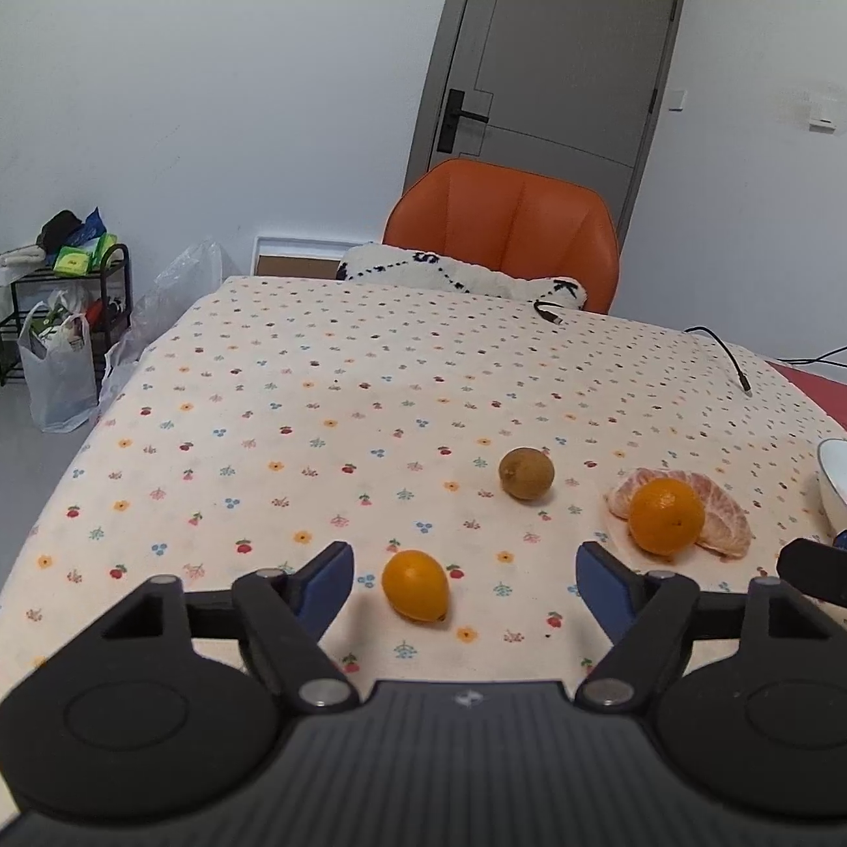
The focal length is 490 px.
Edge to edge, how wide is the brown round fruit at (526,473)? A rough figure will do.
I'd say 0.03 metres.
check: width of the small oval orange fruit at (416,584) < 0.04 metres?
Yep
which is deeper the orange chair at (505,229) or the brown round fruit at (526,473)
The orange chair, by depth.
